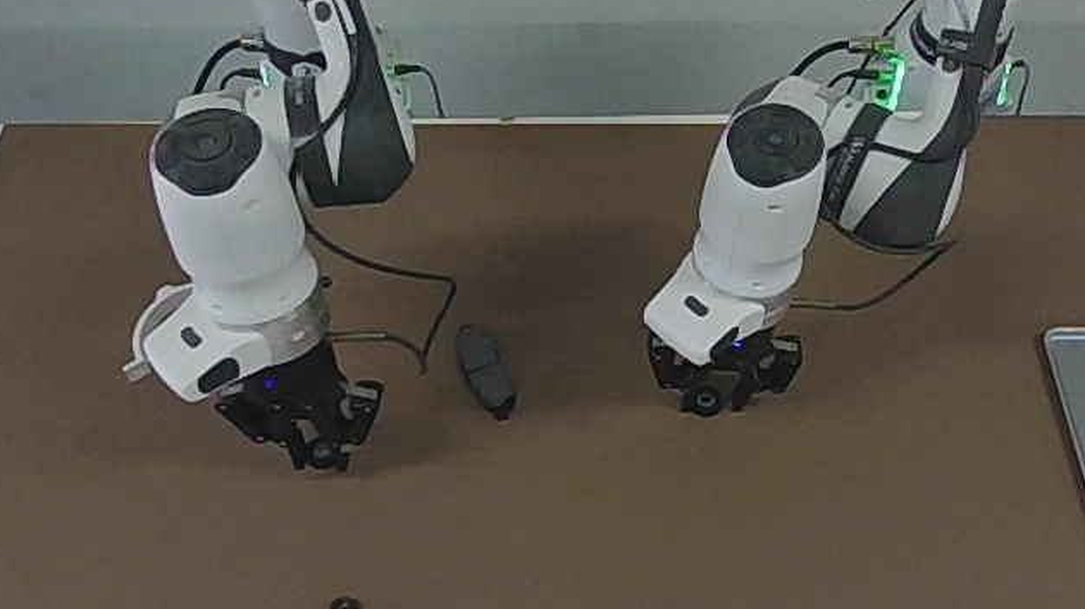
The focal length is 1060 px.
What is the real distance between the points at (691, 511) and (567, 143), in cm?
48.5
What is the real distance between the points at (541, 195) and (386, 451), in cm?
35.0
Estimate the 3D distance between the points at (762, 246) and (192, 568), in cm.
56.6
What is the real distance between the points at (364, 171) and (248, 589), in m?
0.386
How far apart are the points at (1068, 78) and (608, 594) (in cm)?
159.2
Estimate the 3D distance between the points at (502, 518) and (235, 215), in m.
0.384
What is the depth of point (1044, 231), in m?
1.150
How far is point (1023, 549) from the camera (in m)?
0.940
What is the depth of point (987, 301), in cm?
109.9
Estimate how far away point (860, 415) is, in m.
1.018
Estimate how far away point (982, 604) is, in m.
0.908
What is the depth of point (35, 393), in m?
1.014
